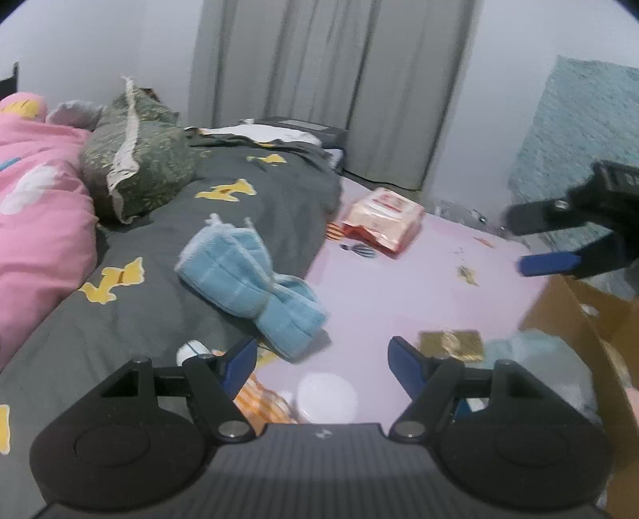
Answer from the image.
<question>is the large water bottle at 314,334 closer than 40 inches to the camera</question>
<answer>large water bottle not visible</answer>
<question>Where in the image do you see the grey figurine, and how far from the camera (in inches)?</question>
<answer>not visible</answer>
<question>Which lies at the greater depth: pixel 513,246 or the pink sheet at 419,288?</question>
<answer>pixel 513,246</answer>
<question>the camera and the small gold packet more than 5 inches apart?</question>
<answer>yes</answer>
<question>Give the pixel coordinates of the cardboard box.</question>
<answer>575,319</answer>
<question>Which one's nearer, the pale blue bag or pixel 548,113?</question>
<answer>the pale blue bag</answer>
